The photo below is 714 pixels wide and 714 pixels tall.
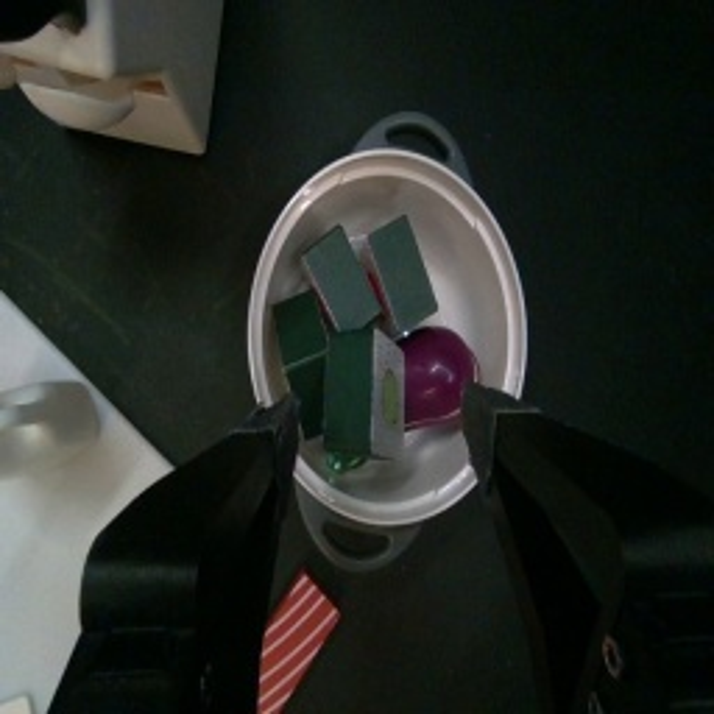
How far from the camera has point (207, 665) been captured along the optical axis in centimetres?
7.5

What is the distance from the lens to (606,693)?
3.03 inches

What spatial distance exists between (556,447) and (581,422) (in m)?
0.246

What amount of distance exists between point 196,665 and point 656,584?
7.5 cm

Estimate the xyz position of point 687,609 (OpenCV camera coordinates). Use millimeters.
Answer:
(53, 31, 70)

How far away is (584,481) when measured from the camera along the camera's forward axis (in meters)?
0.084

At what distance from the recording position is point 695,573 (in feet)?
0.233

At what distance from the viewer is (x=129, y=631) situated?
0.229ft

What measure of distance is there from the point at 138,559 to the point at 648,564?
8.3 cm

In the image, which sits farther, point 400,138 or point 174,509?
point 400,138

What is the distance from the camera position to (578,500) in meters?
0.081

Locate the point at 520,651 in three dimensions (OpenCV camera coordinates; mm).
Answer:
(112, 155, 303)

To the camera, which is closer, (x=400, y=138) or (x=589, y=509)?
(x=589, y=509)

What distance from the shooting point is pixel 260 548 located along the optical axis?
0.113 m

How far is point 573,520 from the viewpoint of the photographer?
0.084 metres

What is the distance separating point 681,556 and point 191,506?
0.281 ft

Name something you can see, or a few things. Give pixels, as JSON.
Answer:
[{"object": "white pot", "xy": [422, 174]}]
